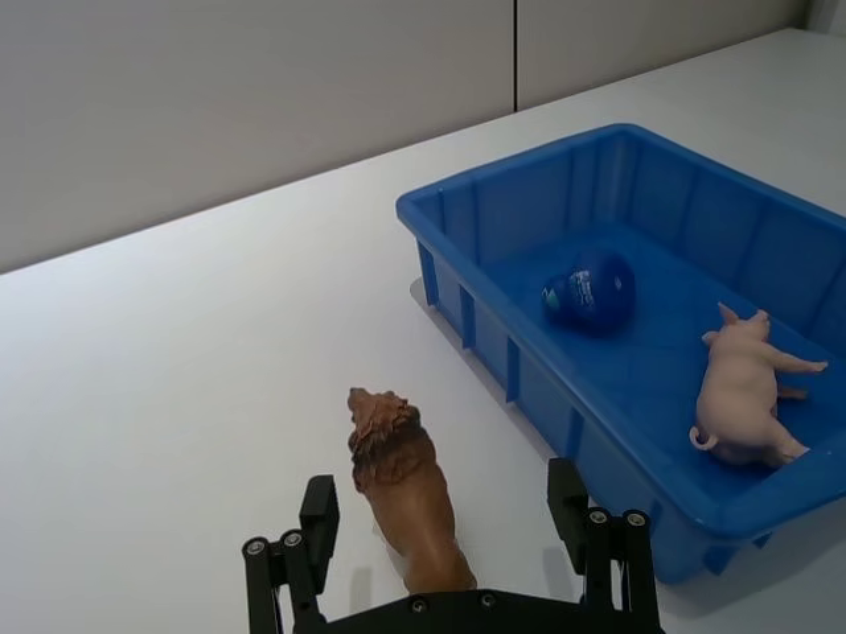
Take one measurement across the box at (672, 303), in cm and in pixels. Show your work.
Actual size ~ 18.0 cm
Opposite edges: (531, 423), (798, 198)
Size in pixels = sqrt((798 - 531)**2 + (423 - 198)**2) = 349 px
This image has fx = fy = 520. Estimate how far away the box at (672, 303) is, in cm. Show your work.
Distance from the camera = focal length * actual size / size in pixels = 520 * 18.0 / 349 = 26.8 cm
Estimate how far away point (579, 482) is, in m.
0.168
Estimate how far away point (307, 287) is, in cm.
37.0
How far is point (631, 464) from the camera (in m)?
0.170
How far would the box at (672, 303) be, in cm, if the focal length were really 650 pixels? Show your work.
Distance from the camera = focal length * actual size / size in pixels = 650 * 18.0 / 349 = 33.5 cm
